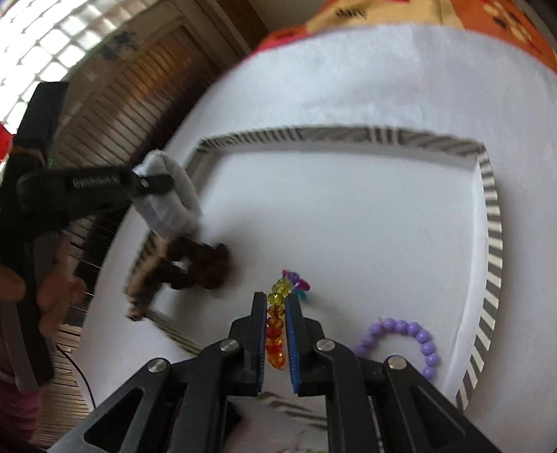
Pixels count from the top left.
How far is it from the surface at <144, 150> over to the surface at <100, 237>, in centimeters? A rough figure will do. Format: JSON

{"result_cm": 23}

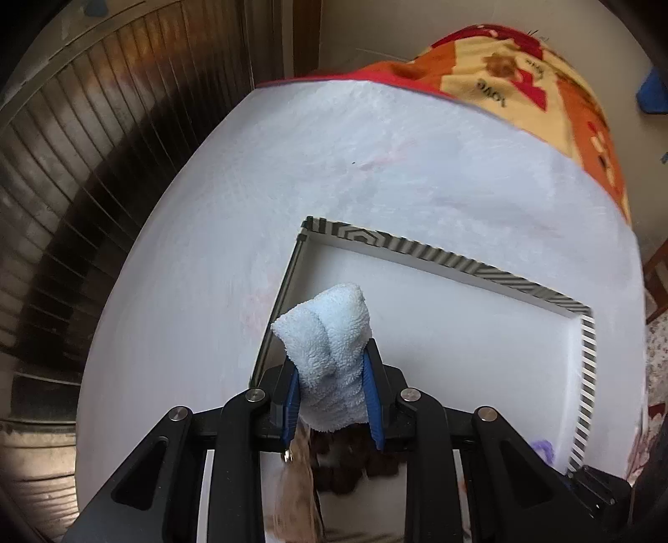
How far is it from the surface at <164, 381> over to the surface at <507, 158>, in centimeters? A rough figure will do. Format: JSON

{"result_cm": 42}

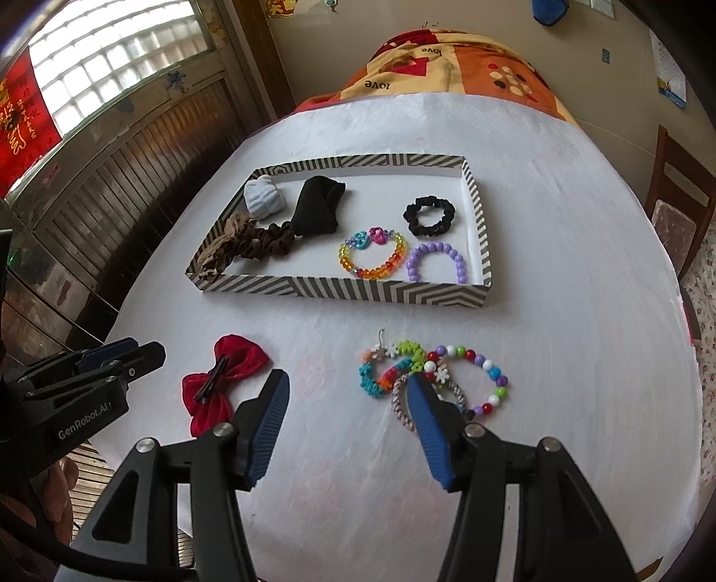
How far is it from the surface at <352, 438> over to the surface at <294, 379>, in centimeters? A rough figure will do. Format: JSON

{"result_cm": 7}

